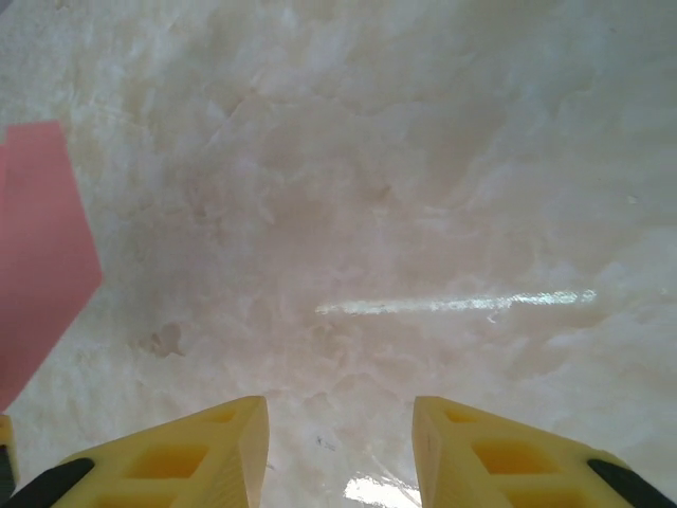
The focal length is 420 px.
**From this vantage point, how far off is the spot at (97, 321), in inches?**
15.1

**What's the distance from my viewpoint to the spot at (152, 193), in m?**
0.341

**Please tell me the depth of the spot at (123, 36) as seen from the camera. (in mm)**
367

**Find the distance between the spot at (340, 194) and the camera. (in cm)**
24.6

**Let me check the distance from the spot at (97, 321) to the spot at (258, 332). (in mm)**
202

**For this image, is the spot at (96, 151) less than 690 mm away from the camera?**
Yes.

